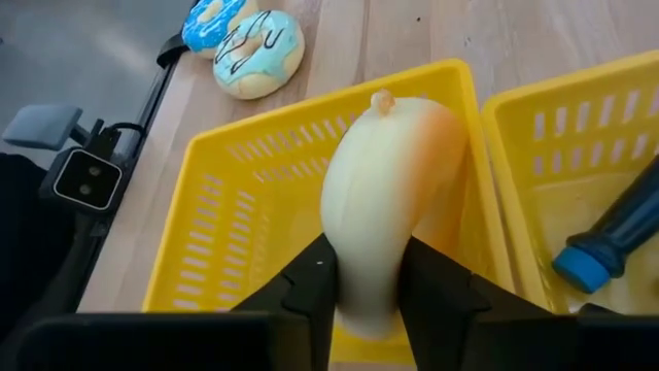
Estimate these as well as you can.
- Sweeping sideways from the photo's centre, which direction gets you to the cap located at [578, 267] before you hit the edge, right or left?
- Right
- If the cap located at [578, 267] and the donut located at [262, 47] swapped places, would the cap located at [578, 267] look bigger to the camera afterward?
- No
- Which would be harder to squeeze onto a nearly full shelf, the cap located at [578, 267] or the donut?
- The donut
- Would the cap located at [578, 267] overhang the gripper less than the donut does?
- Yes
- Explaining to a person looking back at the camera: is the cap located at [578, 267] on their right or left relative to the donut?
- Left
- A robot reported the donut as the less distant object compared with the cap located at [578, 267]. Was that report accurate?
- No
